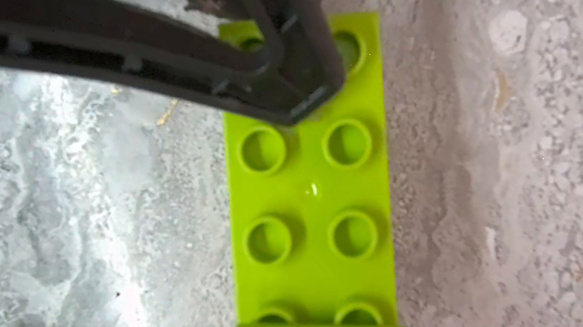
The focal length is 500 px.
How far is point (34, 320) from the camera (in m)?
0.146
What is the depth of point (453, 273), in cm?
14.0
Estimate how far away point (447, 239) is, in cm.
13.9
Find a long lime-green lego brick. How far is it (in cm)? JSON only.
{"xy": [310, 197], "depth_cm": 9.7}
